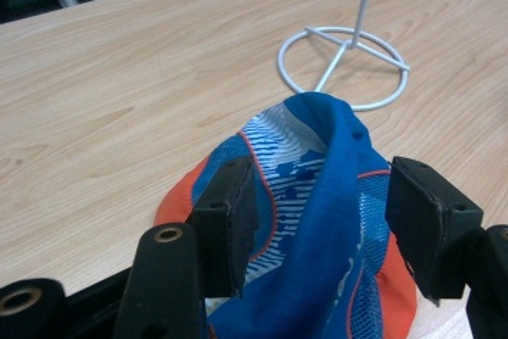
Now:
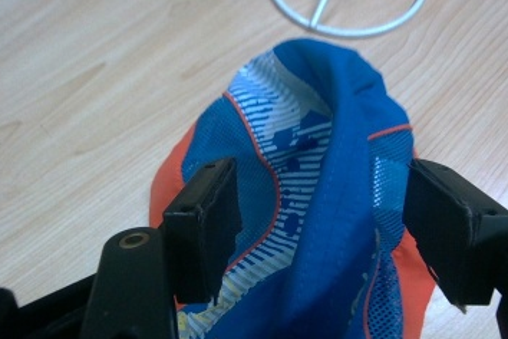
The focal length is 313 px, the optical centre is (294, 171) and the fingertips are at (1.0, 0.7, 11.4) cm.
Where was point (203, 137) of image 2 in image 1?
[214, 166]
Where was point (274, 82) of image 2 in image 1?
[281, 128]
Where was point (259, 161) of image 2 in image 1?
[262, 186]
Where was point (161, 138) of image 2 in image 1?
[172, 171]
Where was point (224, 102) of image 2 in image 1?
[237, 139]
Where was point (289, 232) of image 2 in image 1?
[282, 250]
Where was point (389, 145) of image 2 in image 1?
[373, 185]
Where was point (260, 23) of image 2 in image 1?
[269, 92]
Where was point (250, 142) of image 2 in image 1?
[256, 170]
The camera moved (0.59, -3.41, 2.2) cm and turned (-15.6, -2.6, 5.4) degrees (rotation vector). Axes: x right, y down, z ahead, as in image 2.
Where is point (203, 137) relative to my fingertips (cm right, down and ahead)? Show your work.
Match in image 1: (214, 166)
Lens distortion: small
Without the rotation = (214, 166) rotated by (15.6, 2.6, -5.4) degrees = (222, 86)
Parallax in y = 86 - 137 = -51 px
Pixels from centre = 86 - 171 = -85 px
Depth = (focal length * move down - pixels from centre * move ahead) / parallax = (313 * (-3.41) - (-85) * 2.2) / (-51) = (-1067.33 - (-187)) / (-51) = -880.33 / (-51) = 17.3 cm
Right of the camera = (x - centre x) * depth / focal length = (203 - 294) * 17.3 / 313 = -5.0 cm
Down from the camera = (y - centre y) * depth / focal length = (137 - 171) * 17.3 / 313 = -1.9 cm
From the fingertips = (right, down, depth) - fingertips = (-5.0, -1.9, 17.3) - (1.0, 0.7, 11.4) = (-6.0, -2.6, 5.9) cm
Between the fingers? no
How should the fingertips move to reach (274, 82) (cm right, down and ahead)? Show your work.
Match in image 1: (281, 128)
Lens distortion: small
Without the rotation = (281, 128) rotated by (15.6, 2.6, -5.4) degrees = (286, 37)
Parallax in y = 37 - 82 = -45 px
Pixels from centre = 37 - 171 = -134 px
Depth = (focal length * move down - pixels from centre * move ahead) / parallax = (313 * (-3.41) - (-134) * 2.2) / (-45) = (-1067.33 - (-294.8)) / (-45) = -772.53 / (-45) = 17.2 cm
Right of the camera = (x - centre x) * depth / focal length = (274 - 294) * 17.2 / 313 = -1.1 cm
Down from the camera = (y - centre y) * depth / focal length = (82 - 171) * 17.2 / 313 = -4.9 cm
From the fingertips = (right, down, depth) - fingertips = (-1.1, -4.9, 17.2) - (1.0, 0.7, 11.4) = (-2.1, -5.6, 5.8) cm
Between the fingers? no
